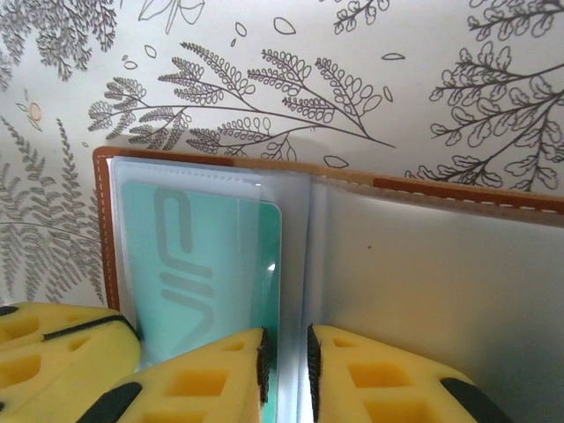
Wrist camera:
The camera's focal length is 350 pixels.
sensor-to-spot at <80, 197> distance	5.5 inches
depth at the spot at <169, 371>	2.6 inches
the spot at <7, 278> depth (from camera)	7.3 inches
the spot at <95, 384> depth from viewpoint	3.8 inches
